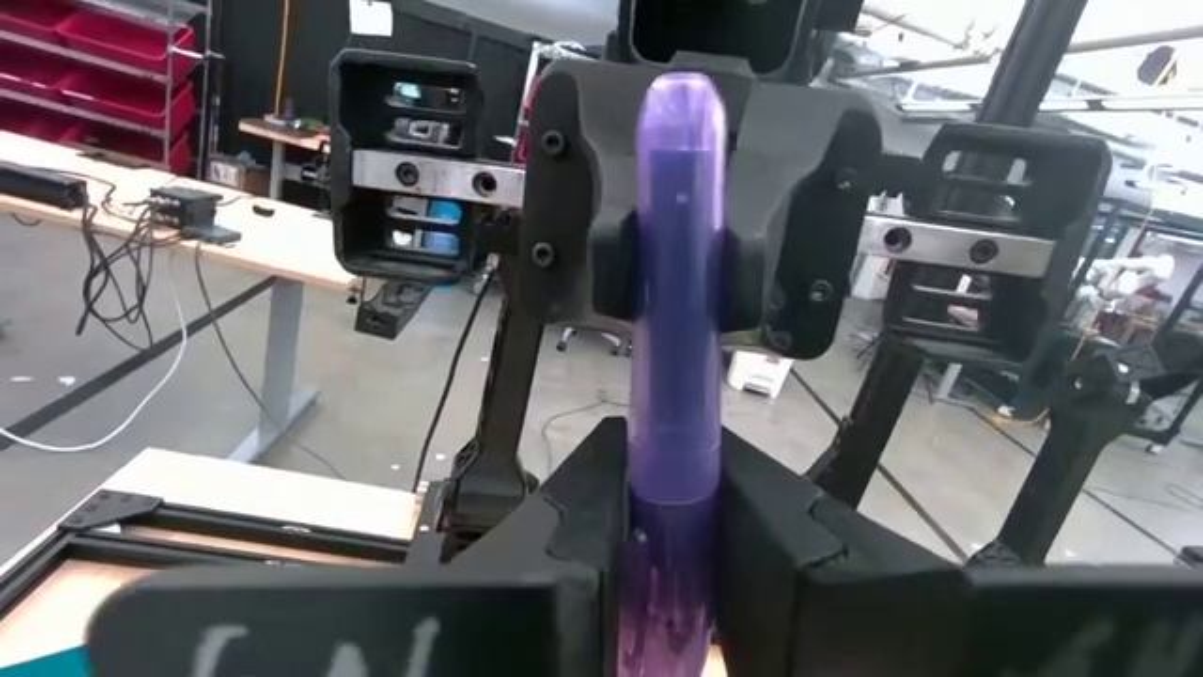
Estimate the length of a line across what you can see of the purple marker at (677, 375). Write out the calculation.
True span ≈ 1.2 cm
Edge pixels: (634, 374), (721, 377)
Apparent span = √((721 - 634)² + (377 - 374)²) = 87 px
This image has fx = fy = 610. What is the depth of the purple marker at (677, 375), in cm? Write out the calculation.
Distance = focal length × true span / apparent span = 610 × 1.2 / 87 = 8.4 cm
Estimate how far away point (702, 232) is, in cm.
7.7
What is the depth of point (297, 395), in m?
2.582
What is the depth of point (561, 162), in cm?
13.7
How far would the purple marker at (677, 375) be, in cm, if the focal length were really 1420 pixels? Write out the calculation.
Distance = focal length × true span / apparent span = 1420 × 1.2 / 87 = 19.6 cm
